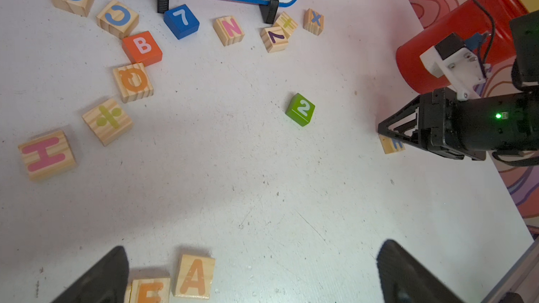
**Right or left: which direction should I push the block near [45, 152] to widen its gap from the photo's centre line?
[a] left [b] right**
a

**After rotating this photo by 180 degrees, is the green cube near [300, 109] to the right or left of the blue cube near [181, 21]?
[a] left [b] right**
a

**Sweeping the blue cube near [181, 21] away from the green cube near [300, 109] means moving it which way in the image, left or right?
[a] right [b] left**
b

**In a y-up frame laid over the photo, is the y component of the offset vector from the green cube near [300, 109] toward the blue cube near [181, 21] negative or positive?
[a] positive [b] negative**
a

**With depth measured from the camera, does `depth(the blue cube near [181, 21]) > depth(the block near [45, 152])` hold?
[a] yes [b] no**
a

